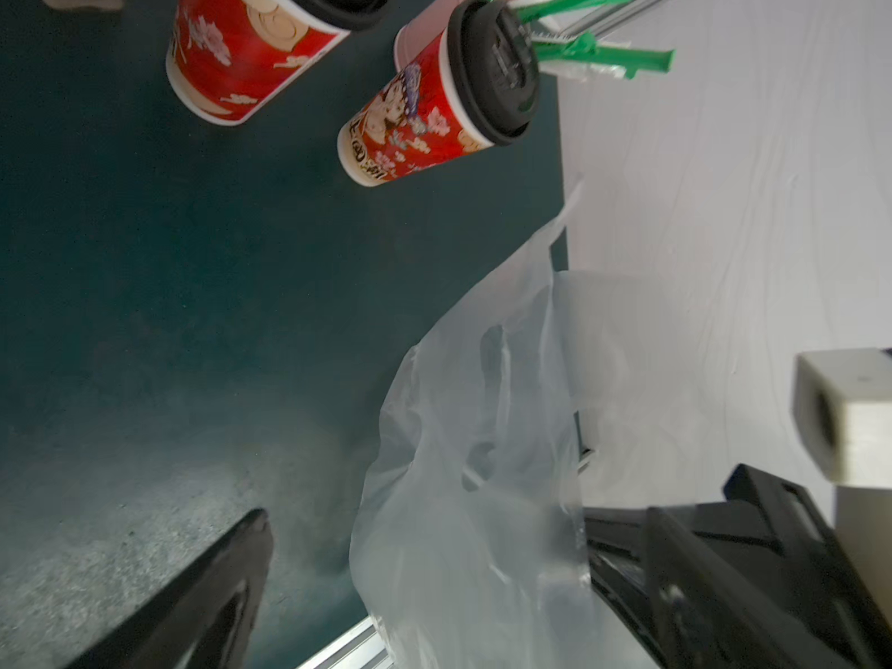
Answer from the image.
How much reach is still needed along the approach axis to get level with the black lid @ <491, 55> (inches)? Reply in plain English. Looking down the gripper's axis, the fingertips are behind the black lid @ <491, 55> by 8 in.
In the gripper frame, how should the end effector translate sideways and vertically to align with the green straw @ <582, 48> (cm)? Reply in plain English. To center the green straw @ <582, 48> on the tool axis, the gripper moves 10 cm right and 13 cm up.
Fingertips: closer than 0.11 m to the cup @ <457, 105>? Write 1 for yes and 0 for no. 0
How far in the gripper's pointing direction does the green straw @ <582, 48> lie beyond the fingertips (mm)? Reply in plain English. In the gripper's forward direction, the gap from the tips to the green straw @ <582, 48> measures 292 mm.
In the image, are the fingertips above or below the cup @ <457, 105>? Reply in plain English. In the image, the fingertips are below the cup @ <457, 105>.
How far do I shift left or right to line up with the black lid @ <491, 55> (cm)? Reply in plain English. The arm's lateral step to align the jaws with the black lid @ <491, 55> is 2 cm right.
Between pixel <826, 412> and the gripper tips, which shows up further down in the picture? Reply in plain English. The gripper tips are further down in the picture.
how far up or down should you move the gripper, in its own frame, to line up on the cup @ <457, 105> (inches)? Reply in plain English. In the gripper's frame, the vertical correction needed to align with the cup @ <457, 105> is 4 in up.
